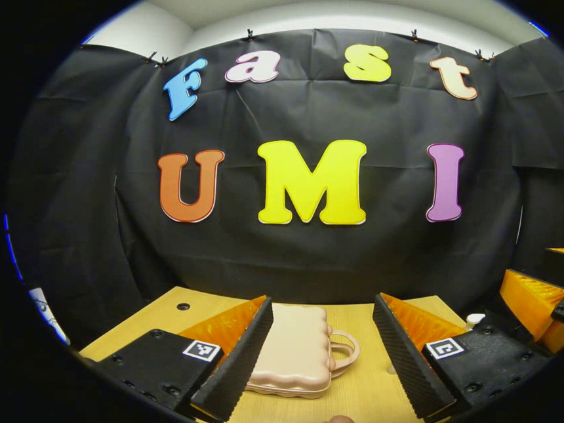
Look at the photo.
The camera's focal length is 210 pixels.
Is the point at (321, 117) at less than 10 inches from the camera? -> No.
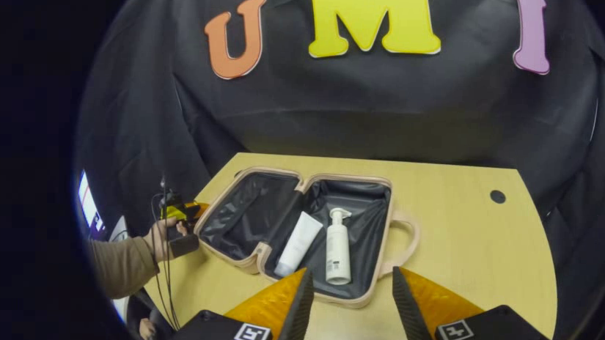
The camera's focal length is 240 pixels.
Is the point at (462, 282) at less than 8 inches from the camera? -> No.
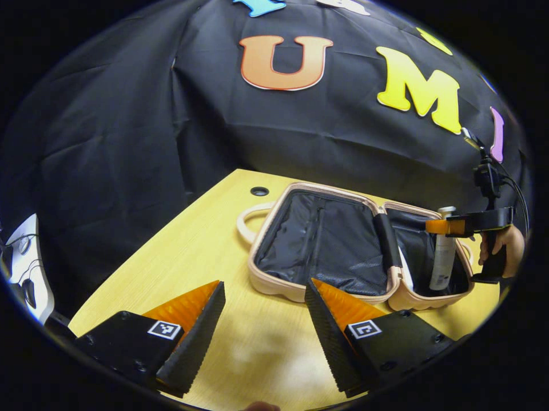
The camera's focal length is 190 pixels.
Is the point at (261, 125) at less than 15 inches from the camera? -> No.
